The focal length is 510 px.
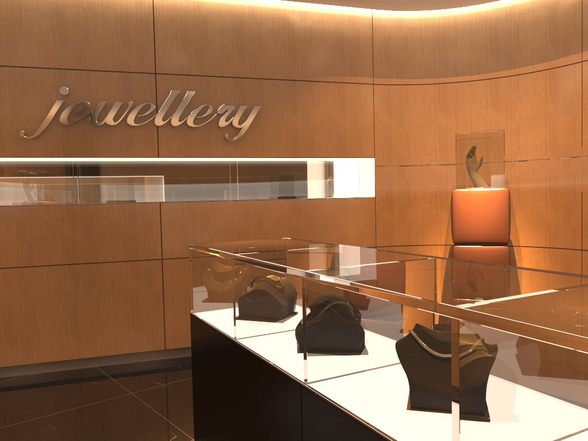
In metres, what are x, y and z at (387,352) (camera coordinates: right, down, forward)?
(0.23, 0.33, 1.27)

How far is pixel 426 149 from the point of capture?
17.3ft

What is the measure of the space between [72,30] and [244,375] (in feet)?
11.8

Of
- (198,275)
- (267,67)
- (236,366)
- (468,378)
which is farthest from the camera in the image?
(267,67)

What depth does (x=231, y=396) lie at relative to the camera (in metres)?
2.25

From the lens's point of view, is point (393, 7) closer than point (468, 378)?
No

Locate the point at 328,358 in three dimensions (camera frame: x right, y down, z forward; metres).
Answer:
(0.10, 0.41, 1.52)

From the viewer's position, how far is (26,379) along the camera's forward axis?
13.9 feet

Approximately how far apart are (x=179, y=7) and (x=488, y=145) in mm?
2994

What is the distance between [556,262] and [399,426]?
4149 millimetres

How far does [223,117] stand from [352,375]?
364 cm

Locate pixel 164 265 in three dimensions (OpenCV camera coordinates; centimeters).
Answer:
(-118, 41, 462)

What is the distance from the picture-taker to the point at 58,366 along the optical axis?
4.44 meters

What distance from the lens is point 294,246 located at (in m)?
2.50

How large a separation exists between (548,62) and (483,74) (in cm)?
59

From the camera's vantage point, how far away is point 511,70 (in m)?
4.96

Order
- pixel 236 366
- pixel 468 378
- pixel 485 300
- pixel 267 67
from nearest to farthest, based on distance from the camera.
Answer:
pixel 468 378 → pixel 485 300 → pixel 236 366 → pixel 267 67

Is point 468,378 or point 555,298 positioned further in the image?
point 555,298

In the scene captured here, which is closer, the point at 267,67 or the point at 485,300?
the point at 485,300

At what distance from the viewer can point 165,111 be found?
453 centimetres

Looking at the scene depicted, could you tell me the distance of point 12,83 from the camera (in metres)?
4.21

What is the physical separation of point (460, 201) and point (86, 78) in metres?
3.40

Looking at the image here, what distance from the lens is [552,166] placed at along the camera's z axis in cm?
474
